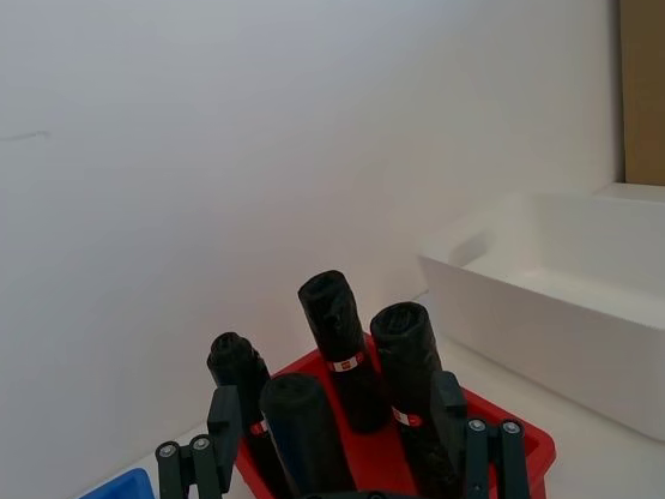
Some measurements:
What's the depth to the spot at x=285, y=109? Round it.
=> about 53 cm
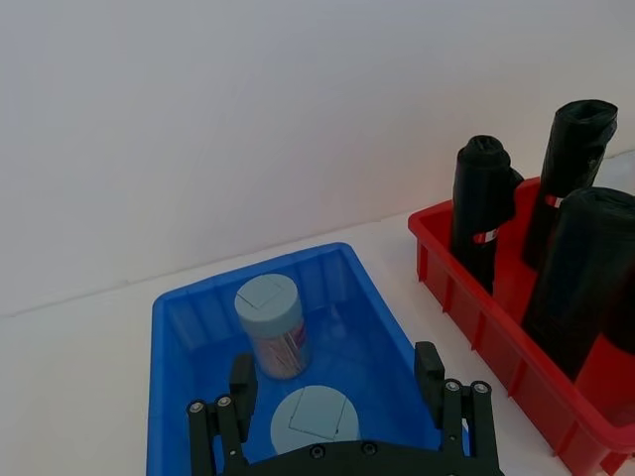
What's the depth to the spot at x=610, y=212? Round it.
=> about 20 cm
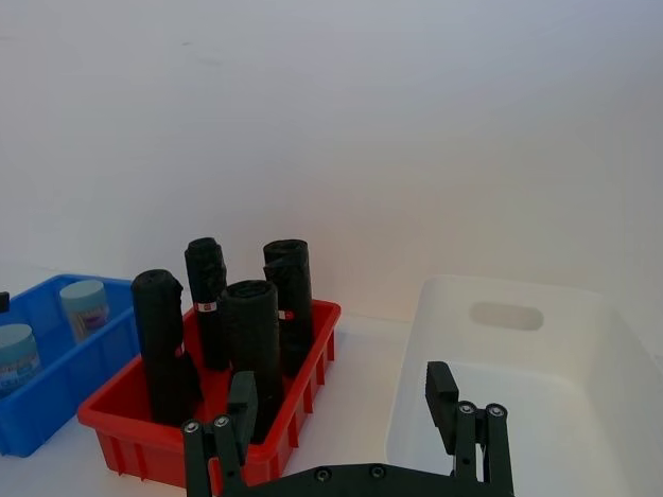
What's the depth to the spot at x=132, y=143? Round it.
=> about 62 cm
